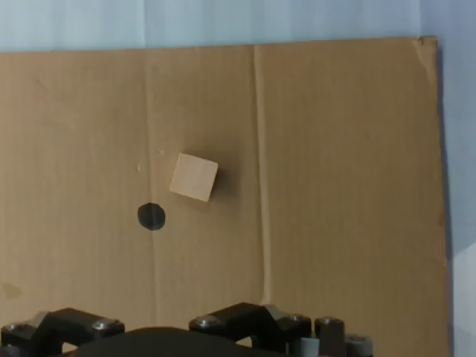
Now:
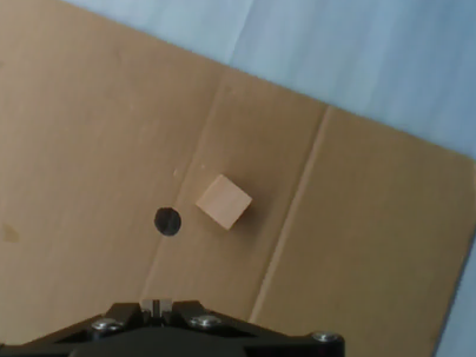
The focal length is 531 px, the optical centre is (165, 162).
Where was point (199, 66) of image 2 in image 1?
[119, 60]
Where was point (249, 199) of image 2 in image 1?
[215, 165]
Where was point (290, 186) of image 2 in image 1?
[250, 136]
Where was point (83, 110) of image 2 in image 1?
[28, 147]
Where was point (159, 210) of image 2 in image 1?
[139, 209]
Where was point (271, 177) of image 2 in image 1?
[229, 134]
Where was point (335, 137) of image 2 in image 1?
[272, 72]
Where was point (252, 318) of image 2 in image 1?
[267, 272]
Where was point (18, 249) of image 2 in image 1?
[24, 301]
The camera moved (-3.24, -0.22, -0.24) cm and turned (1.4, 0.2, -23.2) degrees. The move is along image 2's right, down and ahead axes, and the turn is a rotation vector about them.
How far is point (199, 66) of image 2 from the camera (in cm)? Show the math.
In image 1: (119, 60)
Lens distortion: small
Corrected for the turn = (119, 60) rotated by (-1.4, -0.2, 23.2) degrees = (159, 63)
Shift in x = 159 - 199 = -40 px
Pixels from centre = 159 - 165 = -6 px
Depth = (focal length · move right - pixels from centre · move ahead) / shift = (531 · (-3.24) - (-6) · (-0.24)) / (-40) = (-1720.44 - 1.44) / (-40) = -1721.88 / (-40) = 43.0 cm
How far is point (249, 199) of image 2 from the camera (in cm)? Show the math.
In image 1: (215, 165)
Lens distortion: small
Corrected for the turn = (215, 165) rotated by (-1.4, -0.2, 23.2) degrees = (205, 197)
Shift in x = 205 - 249 = -44 px
Pixels from centre = 205 - 165 = 40 px
Depth = (focal length · move right - pixels from centre · move ahead) / shift = (531 · (-3.24) - 40 · (-0.24)) / (-44) = (-1720.44 - (-9.6)) / (-44) = -1710.84 / (-44) = 38.9 cm
